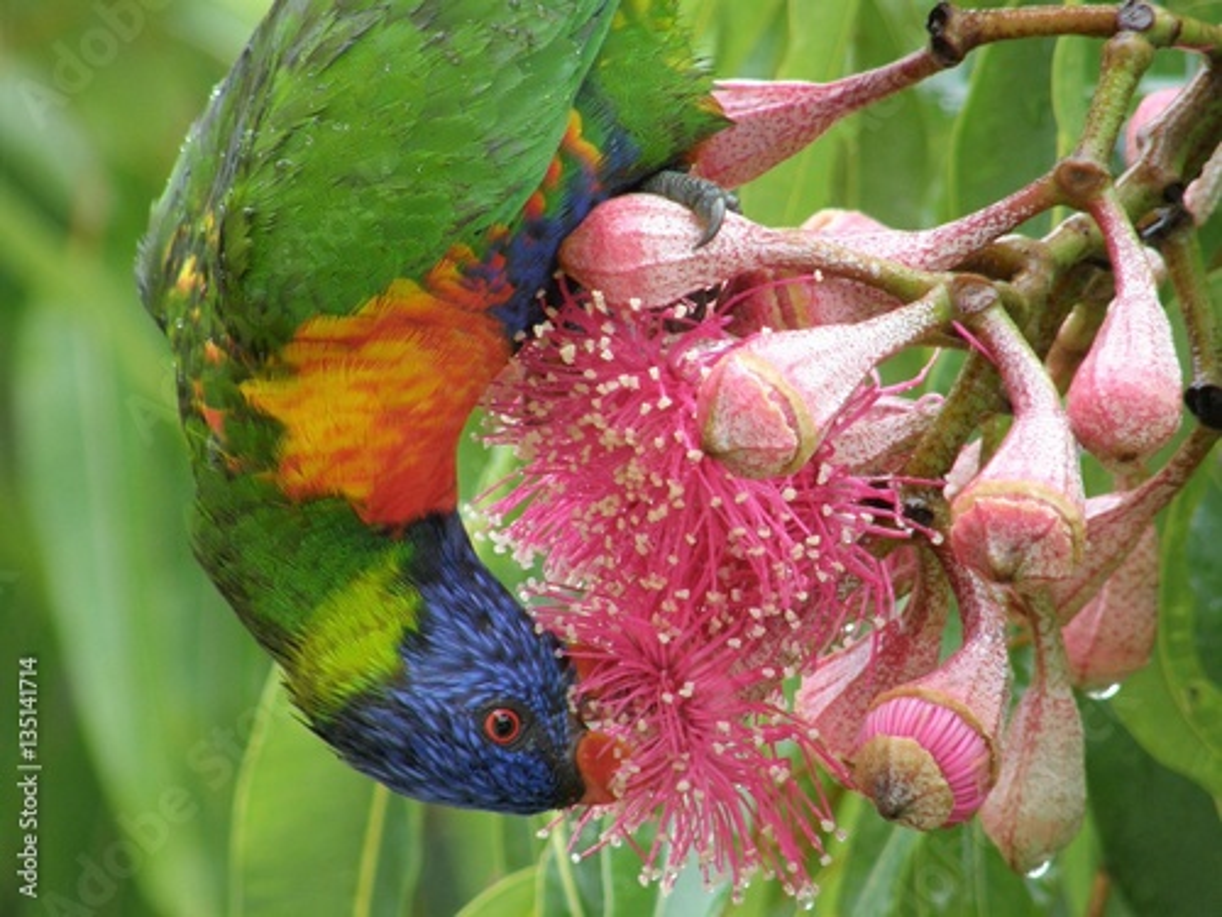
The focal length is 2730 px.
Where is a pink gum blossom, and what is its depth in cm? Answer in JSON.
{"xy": [942, 722], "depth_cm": 38.3}
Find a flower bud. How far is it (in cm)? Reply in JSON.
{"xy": [1022, 478], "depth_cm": 36.4}
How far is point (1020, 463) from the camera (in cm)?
36.6
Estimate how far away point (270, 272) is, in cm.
44.0
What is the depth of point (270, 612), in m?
0.457
